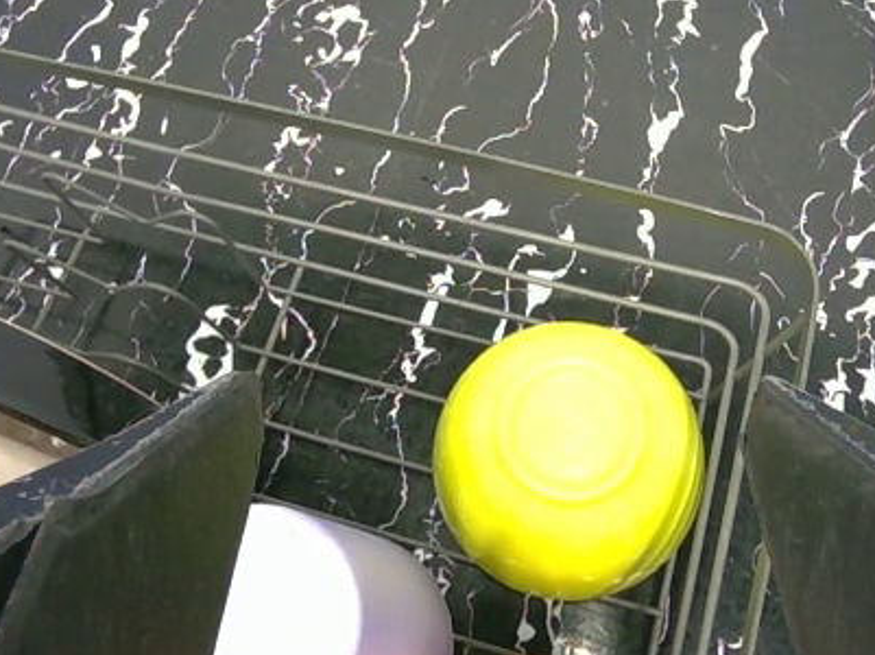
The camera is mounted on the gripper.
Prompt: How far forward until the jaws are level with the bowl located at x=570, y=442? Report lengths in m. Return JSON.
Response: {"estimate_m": 0.070}

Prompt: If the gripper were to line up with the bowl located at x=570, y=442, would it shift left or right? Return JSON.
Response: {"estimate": "right"}

